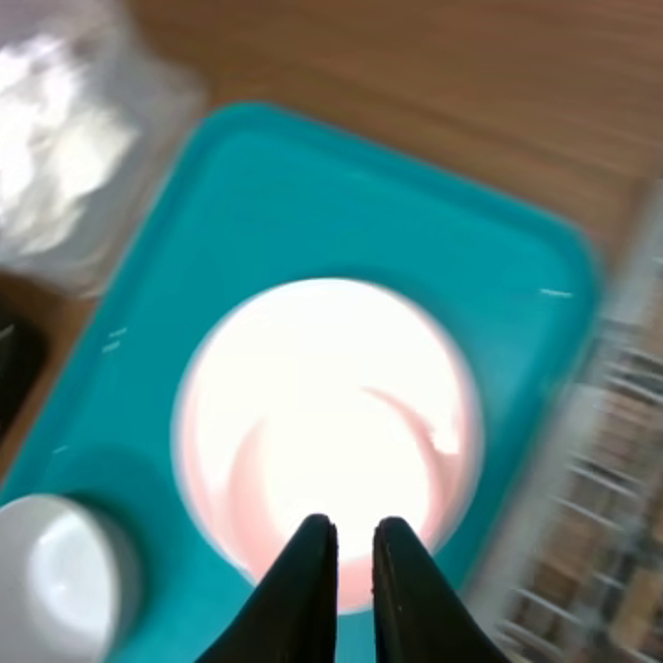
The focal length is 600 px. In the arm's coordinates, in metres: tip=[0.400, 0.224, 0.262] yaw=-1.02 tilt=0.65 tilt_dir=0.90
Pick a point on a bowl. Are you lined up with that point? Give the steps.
Bowl: at (45, 597)
Spot straight below the gripper: (469, 469)
Offset right in the image ≈ -0.292 m
Offset up in the image ≈ -0.093 m
Image right, in the arm's axes = (cos(yaw), sin(yaw)) = (cos(-1.02), sin(-1.02)) = (0.523, -0.852)
Image up, in the arm's axes = (-sin(yaw), cos(yaw)) = (0.852, 0.523)
Move = offset right × image right + offset up × image up = -0.292 × (0.523, -0.852) + (-0.093) × (0.852, 0.523) = (-0.232, 0.200) m
Goal = tip + move = (0.400, 0.224) + (-0.232, 0.200) = (0.168, 0.424) m
Distance to move = √((-0.232)² + 0.200²) = 0.306 m
Lined up (within 0.02 m)? 0.306 ≥ 0.02, so no
